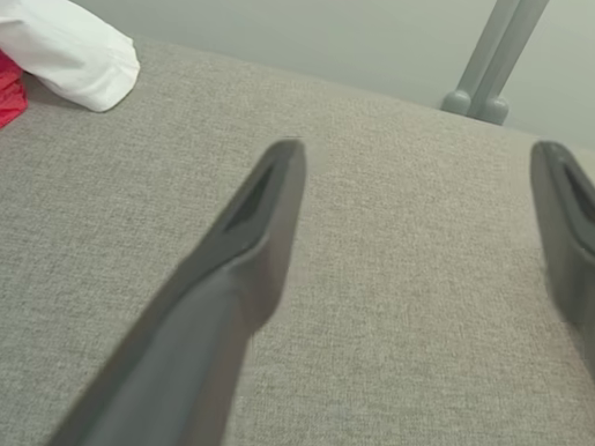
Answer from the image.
Which one is closer up, the surface at (535, 395) or the surface at (495, 120)?

The surface at (535, 395)

Which one is closer up, the surface at (135, 19) or the surface at (415, 179)?

The surface at (415, 179)

Which one is closer up, the surface at (16, 437) or the surface at (171, 4)?

The surface at (16, 437)

Using depth, how far is the surface at (495, 120) from the surface at (16, 437)?

27.5 inches

Under 10 inches from the camera, the surface at (362, 25)? Return a boolean.

False

What's the distance between the surface at (171, 4) and the surface at (535, 395)?

23.4 inches

How far from the surface at (362, 25) is the surface at (135, 19)?

10.8 inches

